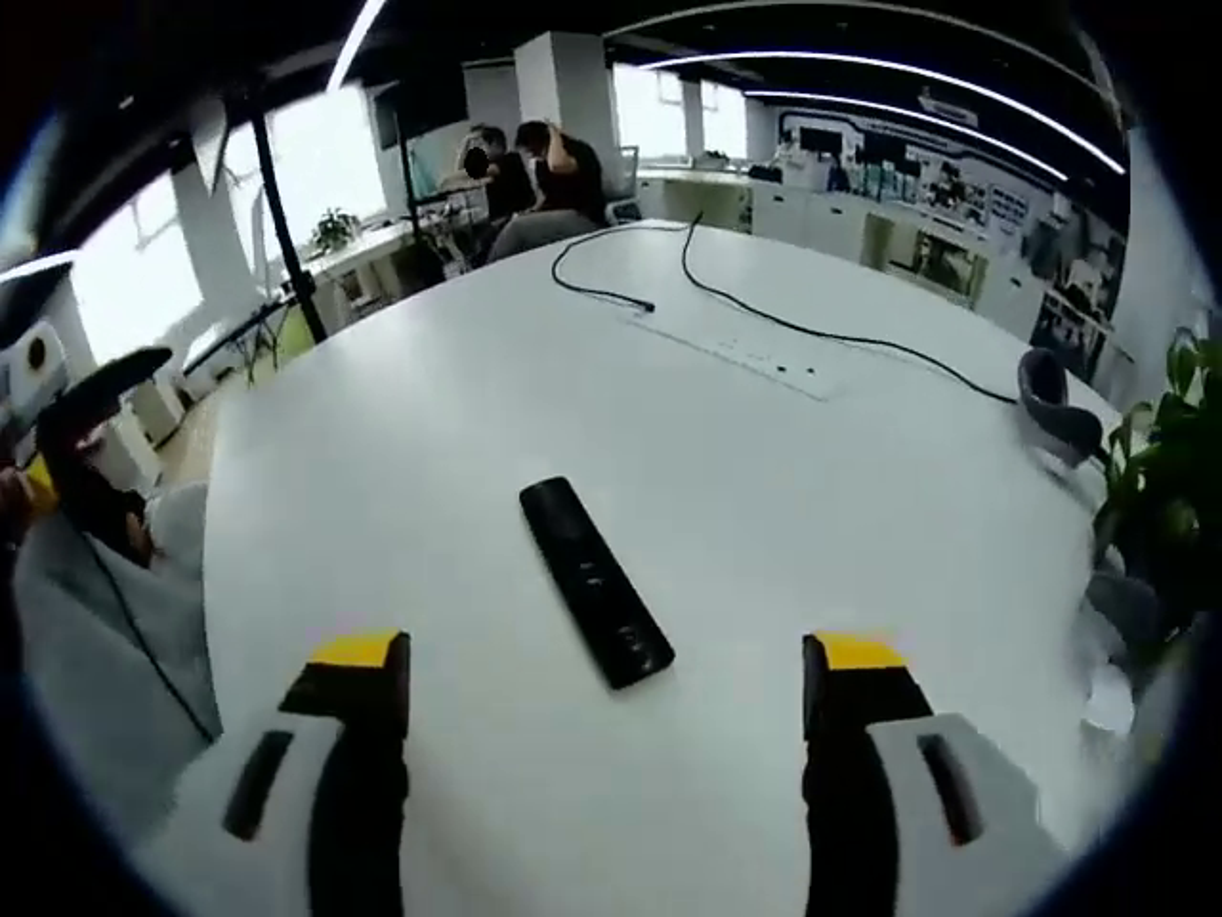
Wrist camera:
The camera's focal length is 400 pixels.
Considering only the plant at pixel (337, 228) and the slim black remote, is the slim black remote in the background or the foreground?

the foreground

From the camera's viewpoint, would 'go right of the slim black remote' be a good hint for finding the plant?

no

If a pointer landed on the slim black remote when it was meant for the plant, which direction would correct it, left or right?

left

If the lens is focused on the plant, should I tell the photographer to turn the focus farther or nearer to sharpen the slim black remote?

nearer

Counting pixel rows from the top of the image, which of the plant or the slim black remote has the lower row index?

the plant

